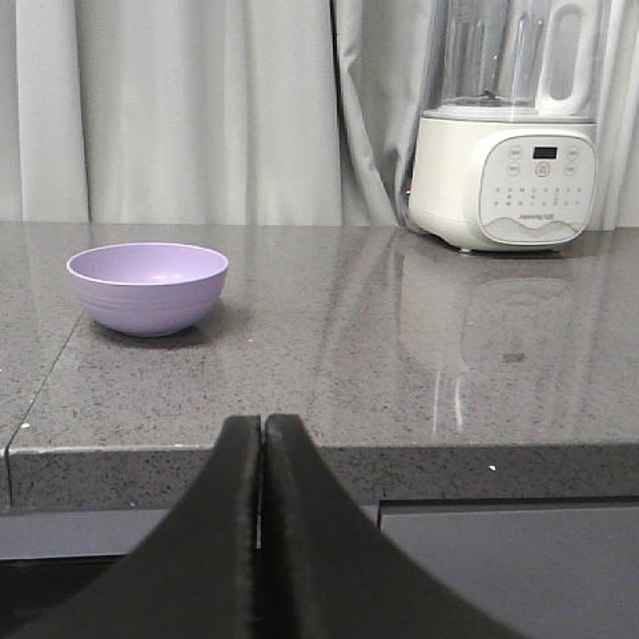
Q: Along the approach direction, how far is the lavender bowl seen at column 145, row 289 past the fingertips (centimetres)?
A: The lavender bowl seen at column 145, row 289 is 37.1 cm ahead.
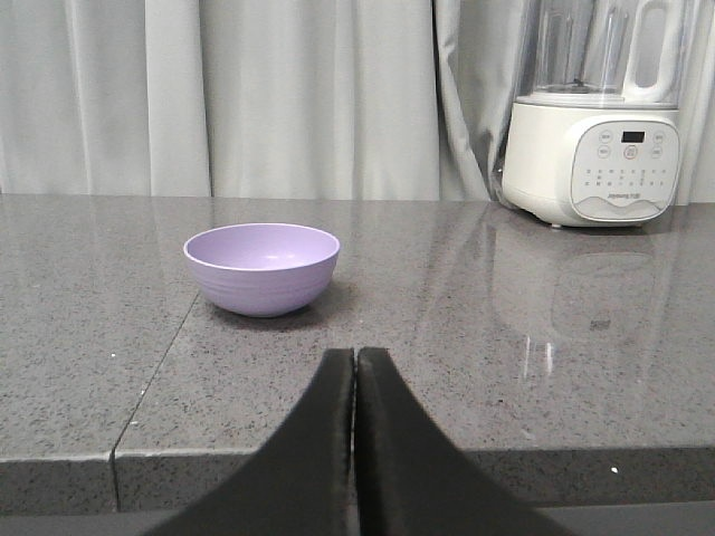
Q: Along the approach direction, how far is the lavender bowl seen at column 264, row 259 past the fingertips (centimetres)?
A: The lavender bowl seen at column 264, row 259 is 40.7 cm ahead.
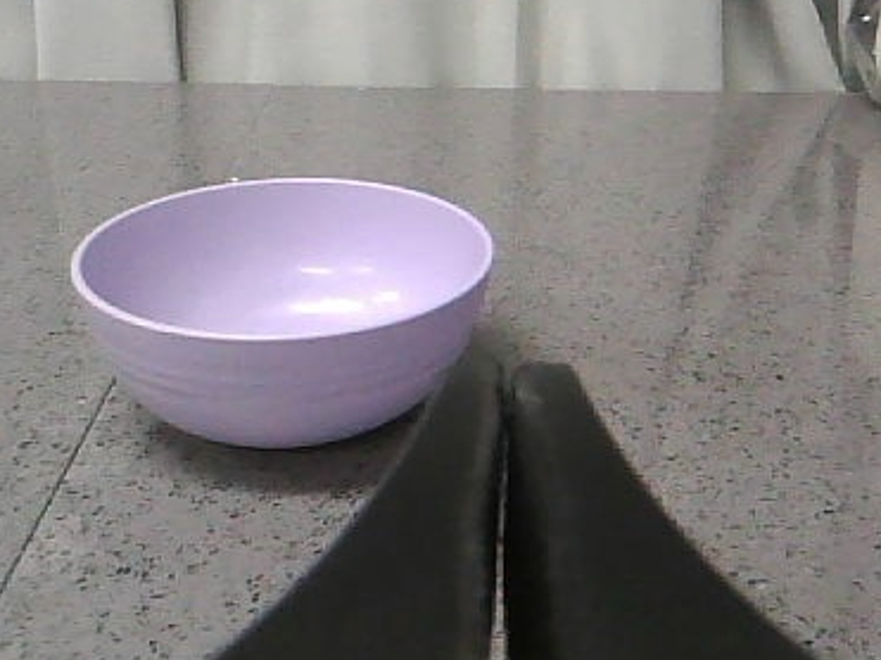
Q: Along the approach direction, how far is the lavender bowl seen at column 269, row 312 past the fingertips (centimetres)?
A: The lavender bowl seen at column 269, row 312 is 28.6 cm ahead.
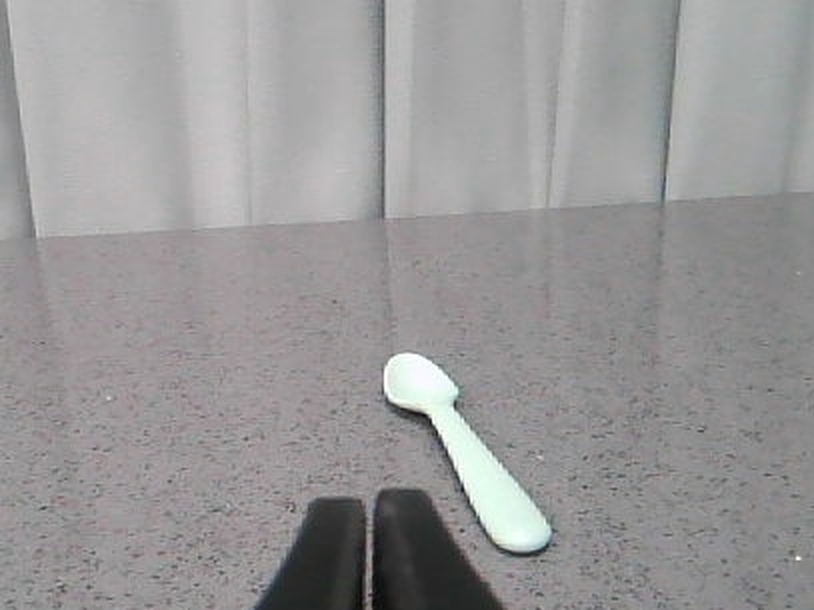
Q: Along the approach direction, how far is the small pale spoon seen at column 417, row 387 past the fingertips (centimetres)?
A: The small pale spoon seen at column 417, row 387 is 31.5 cm ahead.
